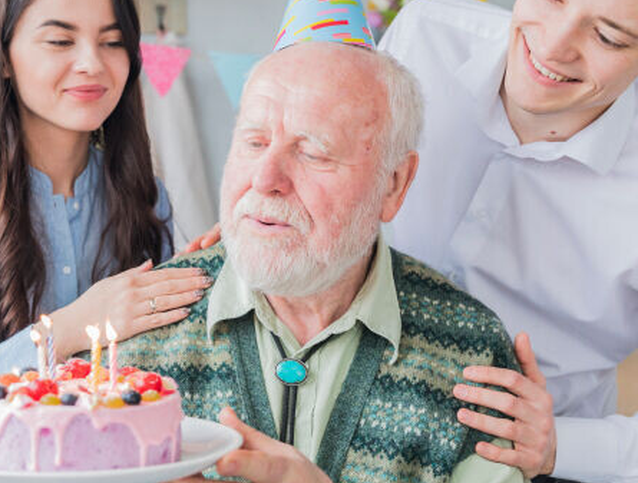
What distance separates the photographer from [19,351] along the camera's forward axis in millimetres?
1597

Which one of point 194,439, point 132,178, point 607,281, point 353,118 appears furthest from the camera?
point 132,178

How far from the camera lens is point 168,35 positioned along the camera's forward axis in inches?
117

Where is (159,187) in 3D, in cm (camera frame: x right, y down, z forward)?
(-36, -12, 217)

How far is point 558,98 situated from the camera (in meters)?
1.51

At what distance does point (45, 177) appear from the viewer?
187 centimetres

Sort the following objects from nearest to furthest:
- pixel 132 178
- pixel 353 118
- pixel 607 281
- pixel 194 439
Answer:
pixel 194 439 < pixel 353 118 < pixel 607 281 < pixel 132 178

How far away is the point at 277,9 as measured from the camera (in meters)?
3.13

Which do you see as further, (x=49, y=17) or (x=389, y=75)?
(x=49, y=17)

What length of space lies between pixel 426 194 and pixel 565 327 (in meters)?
0.35

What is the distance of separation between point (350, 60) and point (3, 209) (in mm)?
741

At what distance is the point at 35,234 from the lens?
6.00 feet

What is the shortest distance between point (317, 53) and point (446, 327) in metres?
0.45

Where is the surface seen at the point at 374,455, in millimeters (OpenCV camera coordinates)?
(78, 297, 1352)

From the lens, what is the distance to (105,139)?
80.0 inches

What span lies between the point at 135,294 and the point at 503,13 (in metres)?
0.89

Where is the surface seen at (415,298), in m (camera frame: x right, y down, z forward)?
(0.15, 0.09, 1.47)

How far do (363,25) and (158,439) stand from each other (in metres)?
0.80

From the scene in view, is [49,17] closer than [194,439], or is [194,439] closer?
[194,439]

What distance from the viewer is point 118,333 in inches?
56.7

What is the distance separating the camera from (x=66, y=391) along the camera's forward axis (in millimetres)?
1034

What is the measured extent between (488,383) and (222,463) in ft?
1.84

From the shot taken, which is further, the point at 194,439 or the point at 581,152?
the point at 581,152
